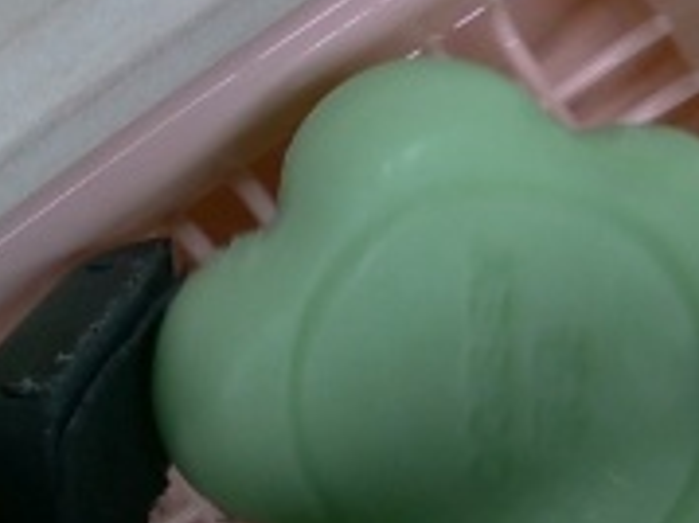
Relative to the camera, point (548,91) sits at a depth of 119 millimeters.
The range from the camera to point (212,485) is 75 millimeters.
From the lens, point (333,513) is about 73 millimeters away.
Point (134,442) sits 80 millimeters from the camera.
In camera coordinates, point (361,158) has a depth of 71 millimeters.
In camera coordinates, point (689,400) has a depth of 73 millimeters.
